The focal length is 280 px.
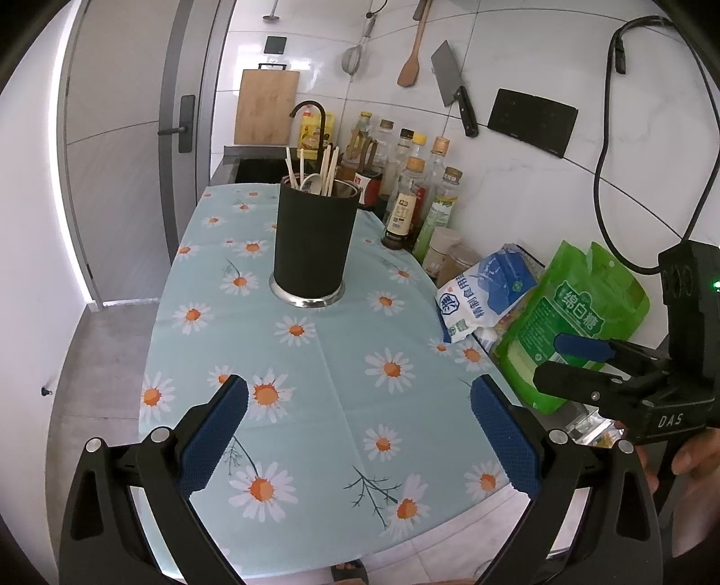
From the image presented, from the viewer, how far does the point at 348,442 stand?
25.6cm

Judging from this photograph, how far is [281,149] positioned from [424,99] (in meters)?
0.788

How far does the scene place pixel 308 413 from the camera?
27.2 cm

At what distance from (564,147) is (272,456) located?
540mm

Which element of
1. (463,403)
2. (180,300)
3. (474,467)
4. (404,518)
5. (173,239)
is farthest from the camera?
(173,239)

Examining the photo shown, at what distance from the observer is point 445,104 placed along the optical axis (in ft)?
1.615

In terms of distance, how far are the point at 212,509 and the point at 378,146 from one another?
78.1 centimetres

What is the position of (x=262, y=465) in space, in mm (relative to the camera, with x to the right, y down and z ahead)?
(-94, 154, 216)

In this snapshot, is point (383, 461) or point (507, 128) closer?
point (383, 461)

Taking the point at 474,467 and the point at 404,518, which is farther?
the point at 474,467

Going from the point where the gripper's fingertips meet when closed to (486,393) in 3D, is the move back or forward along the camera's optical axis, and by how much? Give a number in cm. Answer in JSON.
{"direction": "back", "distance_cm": 4.0}

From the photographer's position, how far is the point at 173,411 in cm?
22.6

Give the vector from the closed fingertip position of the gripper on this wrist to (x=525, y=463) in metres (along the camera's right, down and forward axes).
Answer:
(0.047, 0.011, -0.072)

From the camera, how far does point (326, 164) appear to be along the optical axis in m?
0.369

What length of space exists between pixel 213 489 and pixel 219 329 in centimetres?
20.5

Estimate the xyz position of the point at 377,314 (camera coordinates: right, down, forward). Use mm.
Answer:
(24, 21, 418)

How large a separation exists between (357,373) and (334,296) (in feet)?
0.451

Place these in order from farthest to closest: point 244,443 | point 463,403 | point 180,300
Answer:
point 180,300
point 463,403
point 244,443

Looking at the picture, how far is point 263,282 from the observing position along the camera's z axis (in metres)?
0.419

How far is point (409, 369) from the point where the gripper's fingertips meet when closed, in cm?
23.3

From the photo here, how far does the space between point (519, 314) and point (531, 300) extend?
1.17 inches

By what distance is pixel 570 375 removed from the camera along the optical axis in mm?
114

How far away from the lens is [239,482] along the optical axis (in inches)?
7.72

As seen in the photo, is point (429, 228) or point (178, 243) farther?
point (178, 243)

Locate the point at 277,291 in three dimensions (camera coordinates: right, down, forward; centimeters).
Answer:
(-12.5, -1.4, 40.2)

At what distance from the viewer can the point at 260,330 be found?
1.129 feet

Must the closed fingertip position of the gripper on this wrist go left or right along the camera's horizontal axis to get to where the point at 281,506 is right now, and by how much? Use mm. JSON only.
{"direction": "left", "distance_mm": 71}
